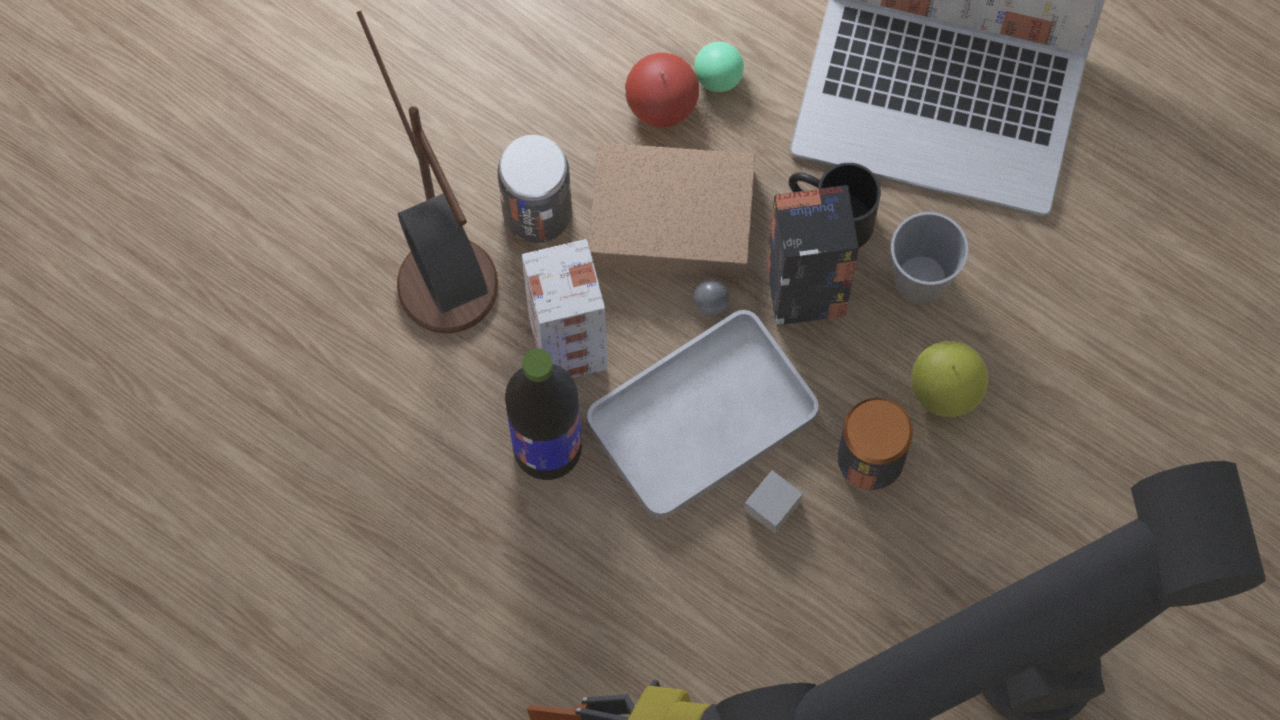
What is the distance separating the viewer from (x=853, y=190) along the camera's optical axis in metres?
3.278

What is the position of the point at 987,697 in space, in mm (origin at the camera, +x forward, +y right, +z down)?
(3107, 370, 359)

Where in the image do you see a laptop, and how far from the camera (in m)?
[949,94], 3.325 m

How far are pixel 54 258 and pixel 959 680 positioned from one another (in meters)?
1.197

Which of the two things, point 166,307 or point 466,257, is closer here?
point 466,257

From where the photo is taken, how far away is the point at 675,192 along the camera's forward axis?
127.90 inches

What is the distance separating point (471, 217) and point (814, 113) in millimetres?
407

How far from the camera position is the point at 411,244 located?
286.6 cm

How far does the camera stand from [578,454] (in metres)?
3.185

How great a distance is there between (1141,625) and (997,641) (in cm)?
21.7

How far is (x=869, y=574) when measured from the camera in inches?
124.62

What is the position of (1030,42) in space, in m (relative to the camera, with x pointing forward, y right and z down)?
(3.340, 0.446, -0.363)

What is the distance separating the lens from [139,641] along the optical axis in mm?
3145

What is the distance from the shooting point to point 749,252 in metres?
3.280

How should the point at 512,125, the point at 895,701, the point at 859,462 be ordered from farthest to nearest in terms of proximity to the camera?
the point at 512,125, the point at 859,462, the point at 895,701

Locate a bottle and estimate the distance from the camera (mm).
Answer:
(543, 417), 3005 mm

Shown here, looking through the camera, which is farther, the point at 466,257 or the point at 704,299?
the point at 704,299

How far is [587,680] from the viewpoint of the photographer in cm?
313.0

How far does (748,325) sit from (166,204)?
672mm
